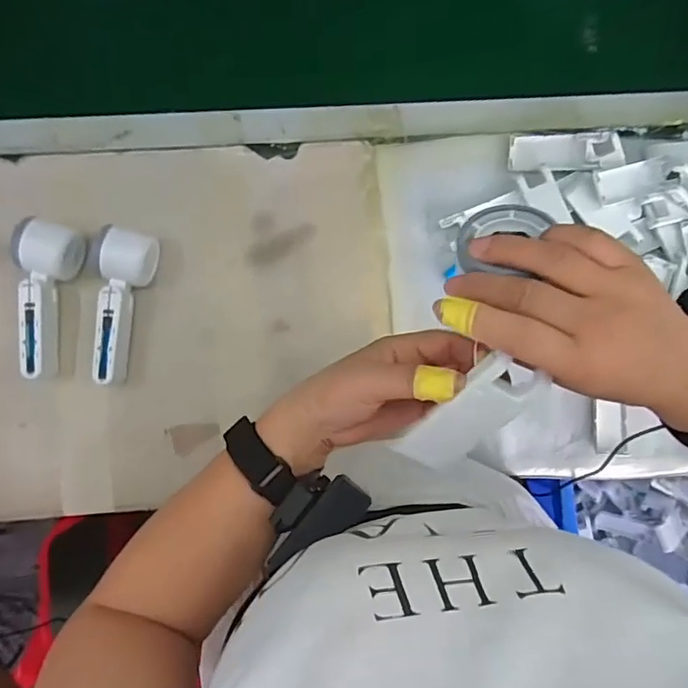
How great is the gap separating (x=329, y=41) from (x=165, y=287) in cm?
34.5

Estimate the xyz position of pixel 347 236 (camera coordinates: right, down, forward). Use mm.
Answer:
(4, -123, 623)

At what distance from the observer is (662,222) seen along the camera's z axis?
0.616 meters

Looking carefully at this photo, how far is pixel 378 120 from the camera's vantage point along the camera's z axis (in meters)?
0.639

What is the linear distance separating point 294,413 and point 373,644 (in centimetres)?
15.9

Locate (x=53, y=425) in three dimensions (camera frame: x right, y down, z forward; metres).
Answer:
(-0.317, 0.089, 0.588)

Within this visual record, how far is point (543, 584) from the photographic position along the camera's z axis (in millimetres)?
244

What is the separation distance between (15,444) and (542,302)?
56.4 centimetres

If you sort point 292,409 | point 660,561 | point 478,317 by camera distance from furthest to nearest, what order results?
point 660,561 → point 292,409 → point 478,317

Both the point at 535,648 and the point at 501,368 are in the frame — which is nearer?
the point at 535,648

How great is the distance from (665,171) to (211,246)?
515 millimetres

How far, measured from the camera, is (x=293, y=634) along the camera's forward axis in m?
0.230

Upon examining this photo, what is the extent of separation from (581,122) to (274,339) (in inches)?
17.39

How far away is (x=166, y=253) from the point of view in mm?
613

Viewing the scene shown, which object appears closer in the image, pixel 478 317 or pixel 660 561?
pixel 478 317

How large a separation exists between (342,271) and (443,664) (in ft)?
1.513

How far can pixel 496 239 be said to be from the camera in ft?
0.968

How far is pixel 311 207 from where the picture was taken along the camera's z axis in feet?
2.049

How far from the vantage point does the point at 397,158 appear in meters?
0.636

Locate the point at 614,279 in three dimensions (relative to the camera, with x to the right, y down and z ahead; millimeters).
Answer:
(137, -32, 276)

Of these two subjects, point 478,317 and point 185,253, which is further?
point 185,253

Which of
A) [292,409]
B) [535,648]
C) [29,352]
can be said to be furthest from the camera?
[29,352]

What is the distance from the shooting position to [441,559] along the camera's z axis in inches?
10.03
